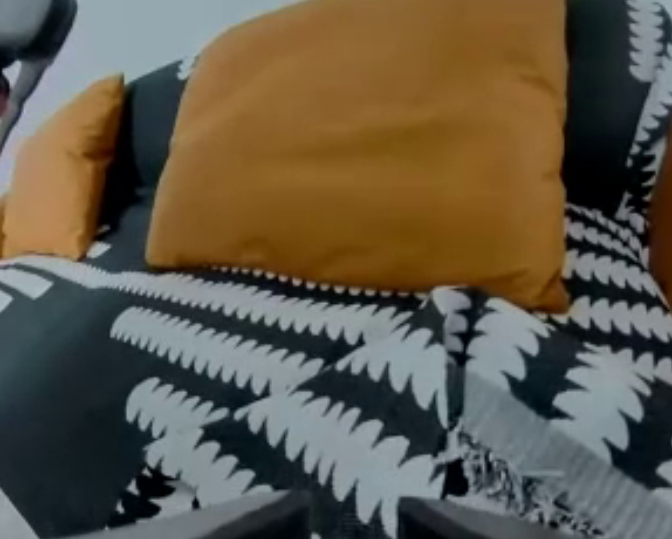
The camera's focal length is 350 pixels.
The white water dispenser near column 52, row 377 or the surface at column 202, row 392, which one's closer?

White water dispenser not found

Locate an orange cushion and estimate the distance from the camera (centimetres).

column 375, row 137, 34 cm

